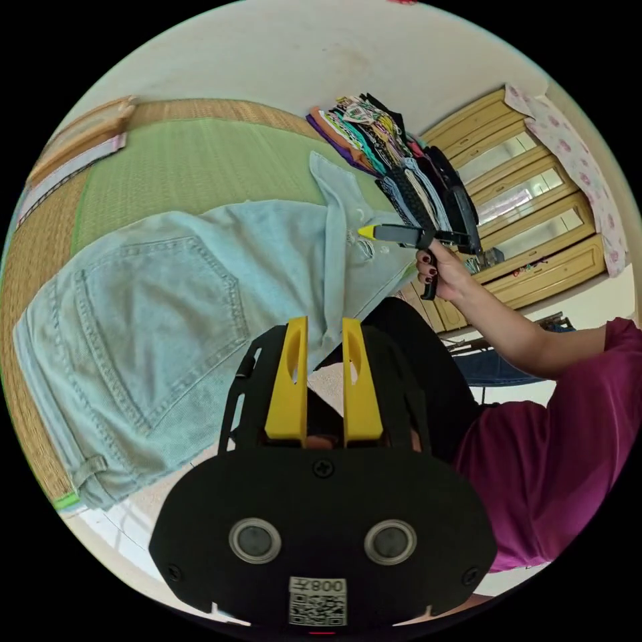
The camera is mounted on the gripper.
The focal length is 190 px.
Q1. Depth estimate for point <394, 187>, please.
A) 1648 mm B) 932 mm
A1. B

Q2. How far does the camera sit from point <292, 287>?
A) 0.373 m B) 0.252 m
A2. A

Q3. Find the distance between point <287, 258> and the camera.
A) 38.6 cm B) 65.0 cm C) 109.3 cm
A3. A

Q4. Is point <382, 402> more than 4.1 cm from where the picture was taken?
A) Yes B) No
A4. A

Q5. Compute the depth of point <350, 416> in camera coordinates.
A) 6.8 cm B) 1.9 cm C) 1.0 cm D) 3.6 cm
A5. A

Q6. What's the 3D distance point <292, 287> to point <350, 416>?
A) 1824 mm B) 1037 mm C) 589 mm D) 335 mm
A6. D

